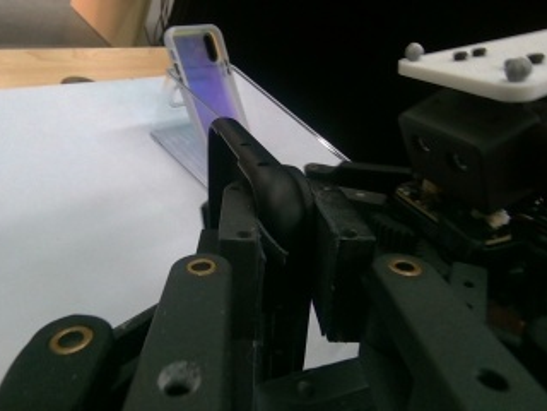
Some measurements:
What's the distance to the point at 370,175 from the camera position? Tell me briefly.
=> It's 18.7cm away.
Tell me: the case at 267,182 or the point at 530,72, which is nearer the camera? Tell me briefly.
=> Pretty sure it's the case at 267,182.
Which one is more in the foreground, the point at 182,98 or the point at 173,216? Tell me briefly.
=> The point at 173,216 is the nearer one.
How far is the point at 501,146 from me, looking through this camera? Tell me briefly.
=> That's 12.4cm.
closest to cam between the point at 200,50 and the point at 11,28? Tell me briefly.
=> The point at 200,50 is closer.
